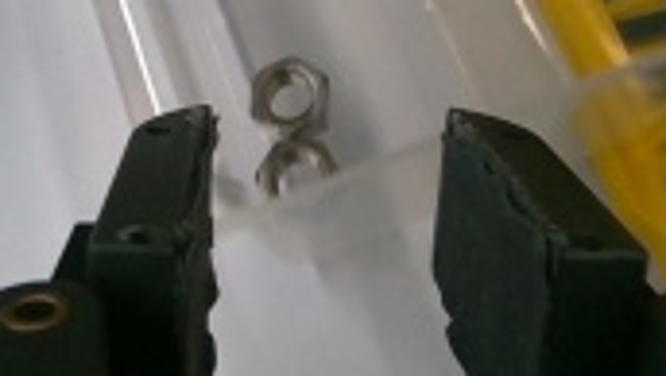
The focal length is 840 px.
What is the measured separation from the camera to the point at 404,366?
9.59 inches

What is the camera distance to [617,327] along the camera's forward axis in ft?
0.257

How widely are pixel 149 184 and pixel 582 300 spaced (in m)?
0.043

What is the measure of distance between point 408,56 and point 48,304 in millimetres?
205

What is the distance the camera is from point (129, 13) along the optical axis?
0.539ft

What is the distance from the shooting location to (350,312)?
247mm

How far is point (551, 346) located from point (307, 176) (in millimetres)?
152

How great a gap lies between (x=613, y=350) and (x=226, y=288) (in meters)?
0.179

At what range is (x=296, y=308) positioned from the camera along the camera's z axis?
24.8cm

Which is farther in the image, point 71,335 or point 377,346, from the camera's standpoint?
point 377,346

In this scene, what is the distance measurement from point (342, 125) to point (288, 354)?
0.070m

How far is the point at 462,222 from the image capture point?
100 mm

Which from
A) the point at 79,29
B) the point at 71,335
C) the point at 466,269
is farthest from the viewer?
the point at 79,29

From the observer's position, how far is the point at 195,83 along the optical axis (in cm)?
26.5

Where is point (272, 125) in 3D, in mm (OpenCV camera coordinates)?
(-16, -17, 225)

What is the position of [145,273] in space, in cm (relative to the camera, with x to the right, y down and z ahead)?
(-1.7, 0.8, 7.4)

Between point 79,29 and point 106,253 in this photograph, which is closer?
point 106,253

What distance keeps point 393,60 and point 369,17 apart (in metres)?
0.016

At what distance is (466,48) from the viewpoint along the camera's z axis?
0.867 feet

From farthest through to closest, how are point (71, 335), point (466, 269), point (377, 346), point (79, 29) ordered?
point (79, 29) → point (377, 346) → point (466, 269) → point (71, 335)

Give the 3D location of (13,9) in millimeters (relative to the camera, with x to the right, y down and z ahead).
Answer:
(-108, -60, 272)

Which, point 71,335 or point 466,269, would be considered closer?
point 71,335

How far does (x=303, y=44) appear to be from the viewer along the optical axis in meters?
0.265
